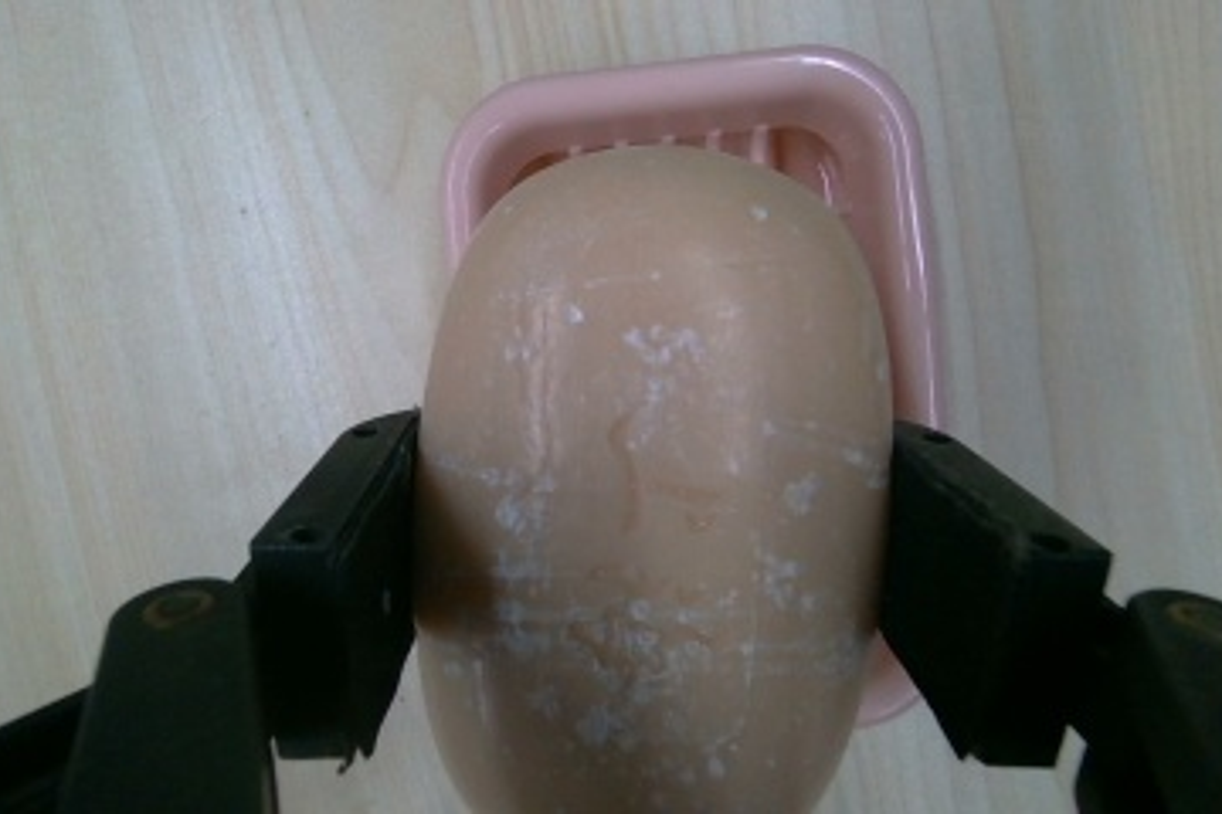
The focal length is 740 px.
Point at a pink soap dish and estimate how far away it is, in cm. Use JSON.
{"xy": [799, 110], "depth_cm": 12.5}
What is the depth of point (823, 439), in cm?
6.8
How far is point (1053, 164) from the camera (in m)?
0.154
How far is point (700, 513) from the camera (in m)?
0.065
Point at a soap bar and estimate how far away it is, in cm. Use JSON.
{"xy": [653, 446], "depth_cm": 6.5}
